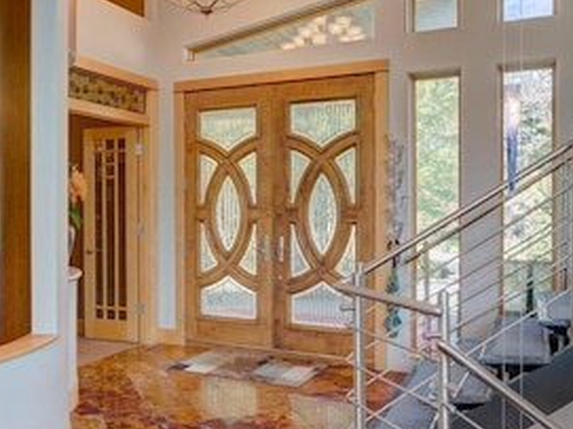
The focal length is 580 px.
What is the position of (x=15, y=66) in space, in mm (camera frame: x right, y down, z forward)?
(-1562, -851, 3128)

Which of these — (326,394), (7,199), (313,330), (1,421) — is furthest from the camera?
(313,330)

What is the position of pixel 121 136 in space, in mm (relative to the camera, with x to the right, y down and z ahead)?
(-1720, -809, 5769)

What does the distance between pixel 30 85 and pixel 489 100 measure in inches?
131

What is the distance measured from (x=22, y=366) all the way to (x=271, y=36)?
3.91 m

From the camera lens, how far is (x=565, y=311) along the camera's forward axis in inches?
138

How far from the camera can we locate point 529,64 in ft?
14.6

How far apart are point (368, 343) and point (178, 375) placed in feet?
5.13

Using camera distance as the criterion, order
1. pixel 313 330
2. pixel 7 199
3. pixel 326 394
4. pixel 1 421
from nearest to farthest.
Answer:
pixel 1 421 → pixel 7 199 → pixel 326 394 → pixel 313 330

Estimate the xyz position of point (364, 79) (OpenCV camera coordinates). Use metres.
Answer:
(0.63, -1.16, 5.00)

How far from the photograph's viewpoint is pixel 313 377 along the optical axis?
4798 millimetres

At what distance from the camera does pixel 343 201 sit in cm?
513

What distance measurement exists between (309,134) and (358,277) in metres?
2.51

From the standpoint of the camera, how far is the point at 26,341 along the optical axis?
2633 millimetres

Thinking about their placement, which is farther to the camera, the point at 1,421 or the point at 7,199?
the point at 7,199

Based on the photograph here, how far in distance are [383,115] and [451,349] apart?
10.1 ft

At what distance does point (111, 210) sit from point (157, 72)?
4.90 ft

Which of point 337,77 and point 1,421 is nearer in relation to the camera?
point 1,421

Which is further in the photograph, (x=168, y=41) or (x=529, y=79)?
(x=168, y=41)

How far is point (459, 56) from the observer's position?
15.3ft

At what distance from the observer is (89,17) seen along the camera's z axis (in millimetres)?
4773

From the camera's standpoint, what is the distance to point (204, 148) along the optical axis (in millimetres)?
5612

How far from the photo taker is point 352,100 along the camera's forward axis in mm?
5087
